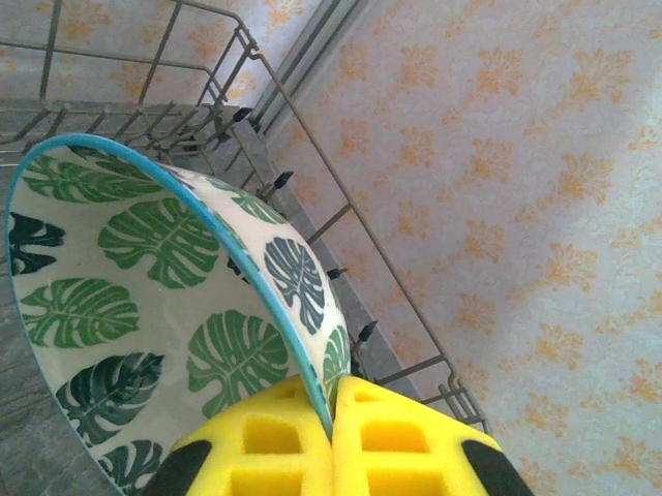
(1) What distance separates point column 140, row 210 from the camera?
1: 0.281 metres
2: 0.028 metres
3: 0.061 metres
4: 0.131 metres
Solution: 4
(2) I need the depth offset of point column 300, row 110 relative to point column 25, row 44, please.
1: 0.277 metres
2: 0.160 metres
Solution: 1
(3) Compared with point column 523, row 89, is point column 158, row 251 farther from the camera?
1: Yes
2: No
Solution: 2
(4) does point column 617, row 415 sit further than 0.2 metres away from the lens
1: Yes
2: No
Solution: 1
(5) Tell me the distance from the viewpoint to point column 121, row 349.
1: 0.077 metres
2: 0.289 metres
3: 0.150 metres
4: 0.560 metres
Solution: 3
